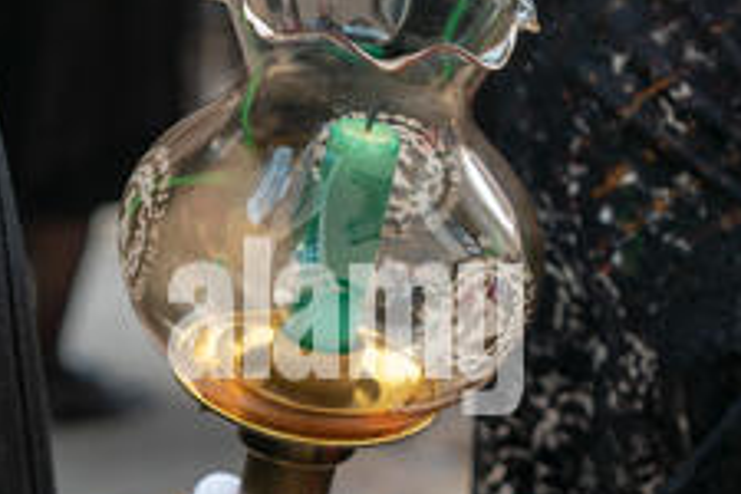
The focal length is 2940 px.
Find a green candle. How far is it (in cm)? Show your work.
Position in the image: (344, 232)
Endpoints: (317, 347), (367, 123)
Size in the image = √((367 - 317)² + (347 - 123)²) = 230 px
Real size ≈ 7.7 cm
Distance = focal length × real size / size in the image = 2940 × 7.7 / 230 = 98.4 cm
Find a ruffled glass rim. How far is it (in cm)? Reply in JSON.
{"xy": [370, 1], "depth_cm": 105.1}
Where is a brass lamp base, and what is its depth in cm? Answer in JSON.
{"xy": [284, 485], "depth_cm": 106.6}
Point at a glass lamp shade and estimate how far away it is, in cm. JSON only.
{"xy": [337, 195], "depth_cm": 99.3}
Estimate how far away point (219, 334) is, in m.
1.012
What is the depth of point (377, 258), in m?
0.992
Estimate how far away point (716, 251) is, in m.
1.228
